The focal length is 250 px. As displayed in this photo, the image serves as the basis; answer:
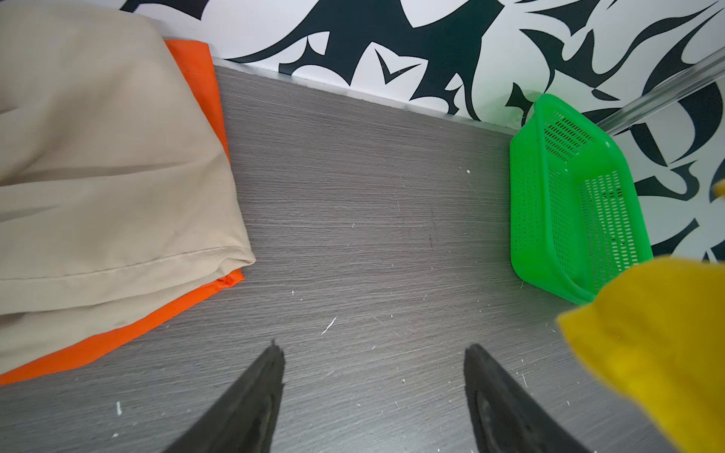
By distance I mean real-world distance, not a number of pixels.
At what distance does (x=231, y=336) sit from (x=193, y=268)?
85 millimetres

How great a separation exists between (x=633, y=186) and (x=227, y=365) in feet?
2.482

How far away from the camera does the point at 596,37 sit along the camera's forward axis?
435 mm

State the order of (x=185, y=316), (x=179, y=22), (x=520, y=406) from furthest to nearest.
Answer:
(x=179, y=22) > (x=185, y=316) > (x=520, y=406)

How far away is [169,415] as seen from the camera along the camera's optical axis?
22.5cm

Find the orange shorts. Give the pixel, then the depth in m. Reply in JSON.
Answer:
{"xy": [196, 78], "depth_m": 0.307}

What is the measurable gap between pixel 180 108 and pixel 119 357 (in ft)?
0.733

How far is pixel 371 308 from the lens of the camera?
32.6 centimetres

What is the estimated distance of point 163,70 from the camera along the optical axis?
255 mm

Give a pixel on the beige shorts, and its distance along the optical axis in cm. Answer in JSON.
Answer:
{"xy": [98, 176], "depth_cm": 20.2}

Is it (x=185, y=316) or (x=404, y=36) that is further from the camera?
(x=404, y=36)

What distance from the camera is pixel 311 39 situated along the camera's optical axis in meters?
0.375

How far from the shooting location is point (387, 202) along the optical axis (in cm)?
38.8

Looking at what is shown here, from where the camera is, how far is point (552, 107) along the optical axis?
1.663 feet

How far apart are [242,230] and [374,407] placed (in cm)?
23.7

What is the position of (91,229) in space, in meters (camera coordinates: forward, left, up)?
(0.188, 0.207, -0.008)

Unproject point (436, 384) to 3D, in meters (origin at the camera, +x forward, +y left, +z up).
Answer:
(0.327, -0.084, -0.202)

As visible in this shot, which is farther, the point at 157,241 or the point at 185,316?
the point at 185,316

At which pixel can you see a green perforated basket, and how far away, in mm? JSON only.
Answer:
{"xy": [568, 204], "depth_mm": 577}

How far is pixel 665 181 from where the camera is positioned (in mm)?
564
